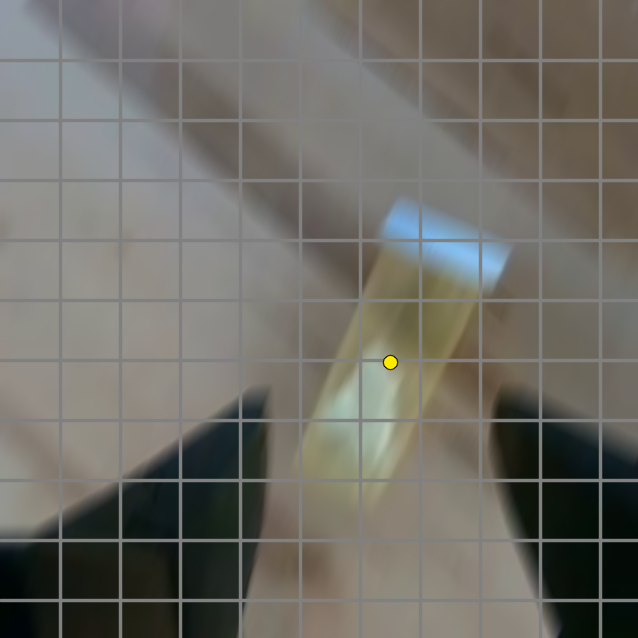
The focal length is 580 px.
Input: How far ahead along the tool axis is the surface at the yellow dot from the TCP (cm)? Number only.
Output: 2.9
